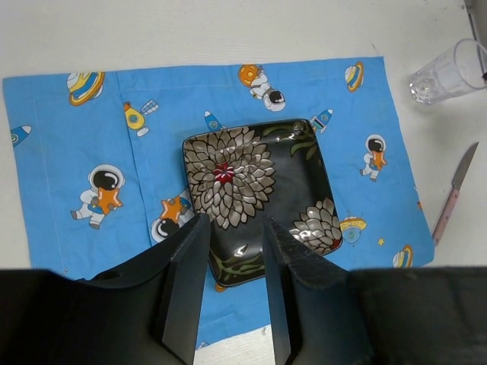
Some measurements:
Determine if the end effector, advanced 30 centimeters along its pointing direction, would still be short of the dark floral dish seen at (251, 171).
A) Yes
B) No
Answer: B) No
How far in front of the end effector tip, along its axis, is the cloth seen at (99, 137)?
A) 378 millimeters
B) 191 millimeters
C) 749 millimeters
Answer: B) 191 millimeters
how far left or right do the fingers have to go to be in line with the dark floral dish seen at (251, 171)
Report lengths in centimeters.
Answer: right 1.4 centimeters
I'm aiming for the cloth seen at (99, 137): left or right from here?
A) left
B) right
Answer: A) left
